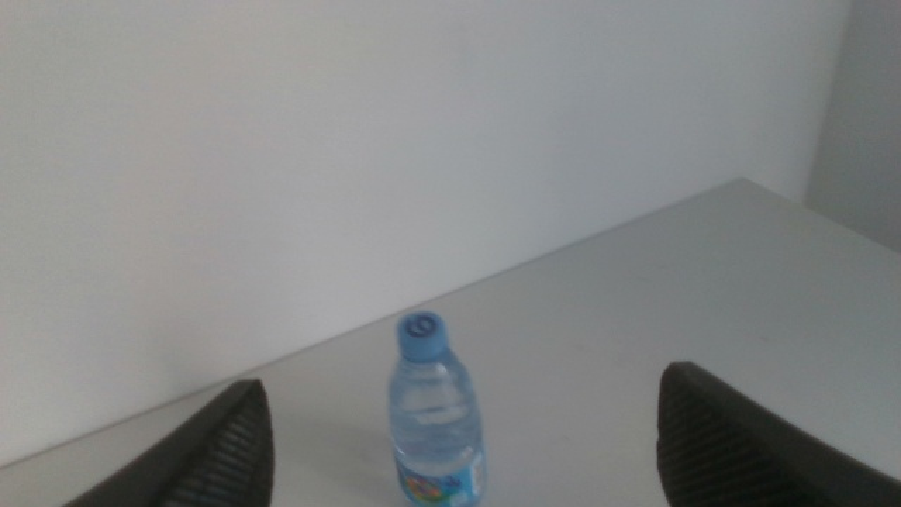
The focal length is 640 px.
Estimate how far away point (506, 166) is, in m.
0.632
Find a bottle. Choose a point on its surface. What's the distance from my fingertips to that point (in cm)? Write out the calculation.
Where the fingertips would meet: at (477, 410), depth ~ 11.9 cm
Bottle: at (438, 421), depth ~ 40.1 cm
Forward = object depth - fingertip depth = 40.1 - 11.9 = 28.2 cm
Right of the fingertips ~ -1.6 cm
Down from the fingertips ~ 7.5 cm
Distance = sqrt(forward**2 + right**2 + down**2) = sqrt(28.2**2 + (-1.6)**2 + 7.5**2) = 29.2 cm
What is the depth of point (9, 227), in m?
0.437
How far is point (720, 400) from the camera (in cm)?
9.8
